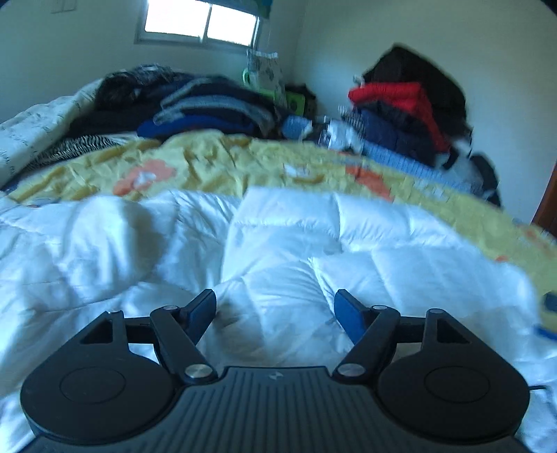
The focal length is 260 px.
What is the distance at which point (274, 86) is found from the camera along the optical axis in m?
1.849

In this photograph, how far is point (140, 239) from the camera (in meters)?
0.160

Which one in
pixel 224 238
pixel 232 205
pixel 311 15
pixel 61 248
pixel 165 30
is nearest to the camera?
pixel 61 248

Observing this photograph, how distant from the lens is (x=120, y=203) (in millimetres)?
161

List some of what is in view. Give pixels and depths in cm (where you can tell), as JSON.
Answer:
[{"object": "window", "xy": [198, 21]}, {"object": "yellow flowered bedspread", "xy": [226, 163]}, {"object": "red jacket", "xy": [400, 101], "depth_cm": 125.3}, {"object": "white quilted puffer jacket", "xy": [278, 251]}]

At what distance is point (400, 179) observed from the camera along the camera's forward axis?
1.730 feet

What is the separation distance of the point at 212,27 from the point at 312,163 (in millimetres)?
1953

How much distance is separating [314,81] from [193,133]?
237.4 centimetres

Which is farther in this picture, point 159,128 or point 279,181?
point 159,128

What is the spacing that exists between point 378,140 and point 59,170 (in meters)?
1.428

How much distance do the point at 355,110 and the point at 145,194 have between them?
5.160ft

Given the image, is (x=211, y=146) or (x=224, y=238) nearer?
(x=224, y=238)

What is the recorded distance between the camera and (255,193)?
0.248 m

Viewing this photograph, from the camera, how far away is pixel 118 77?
55.4cm

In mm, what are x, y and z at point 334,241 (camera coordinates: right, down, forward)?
(52, 9, 226)

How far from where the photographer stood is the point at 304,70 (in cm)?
231.2

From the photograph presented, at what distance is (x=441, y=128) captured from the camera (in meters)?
1.291

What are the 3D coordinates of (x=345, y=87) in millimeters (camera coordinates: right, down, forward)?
(655, -1332, 2085)
